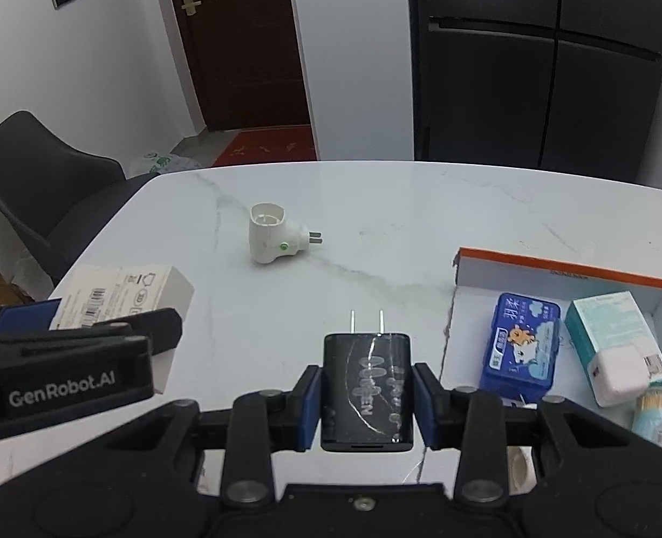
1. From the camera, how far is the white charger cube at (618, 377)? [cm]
I'd estimate 22.9 centimeters.
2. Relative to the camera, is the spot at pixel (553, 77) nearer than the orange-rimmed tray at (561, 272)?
No.
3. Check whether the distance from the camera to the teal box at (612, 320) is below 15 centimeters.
No.
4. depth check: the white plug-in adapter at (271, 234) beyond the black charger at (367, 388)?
Yes.
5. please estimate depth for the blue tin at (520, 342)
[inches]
Estimated at 11.6 inches.
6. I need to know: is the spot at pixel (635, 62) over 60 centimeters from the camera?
Yes.
